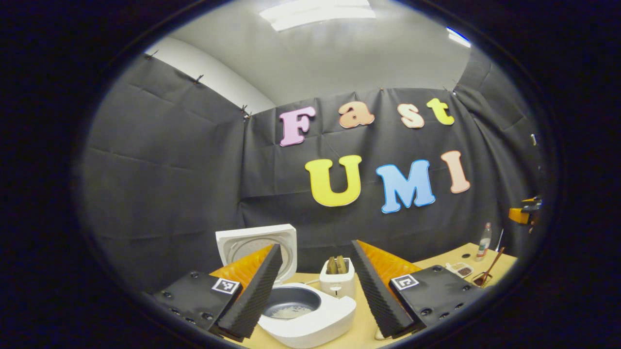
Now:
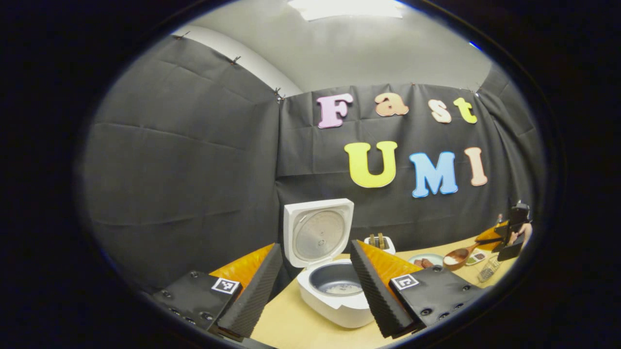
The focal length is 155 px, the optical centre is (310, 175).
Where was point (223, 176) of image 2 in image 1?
[185, 199]
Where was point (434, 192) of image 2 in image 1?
[408, 205]
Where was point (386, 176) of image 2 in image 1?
[350, 193]
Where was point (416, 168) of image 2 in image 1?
[384, 182]
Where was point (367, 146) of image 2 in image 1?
[328, 163]
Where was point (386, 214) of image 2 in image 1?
[353, 233]
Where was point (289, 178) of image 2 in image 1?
[253, 199]
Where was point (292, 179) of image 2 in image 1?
[256, 200]
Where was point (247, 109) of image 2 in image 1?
[209, 130]
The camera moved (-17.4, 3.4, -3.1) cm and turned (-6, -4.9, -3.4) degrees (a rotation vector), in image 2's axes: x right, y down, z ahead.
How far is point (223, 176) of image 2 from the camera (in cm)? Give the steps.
Match in image 1: (185, 199)
Lens distortion: too large to triangulate
Estimated depth ≈ 76.0 cm
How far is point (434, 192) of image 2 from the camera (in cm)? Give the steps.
Match in image 1: (408, 205)
Lens distortion: too large to triangulate
Estimated depth ≈ 75.9 cm
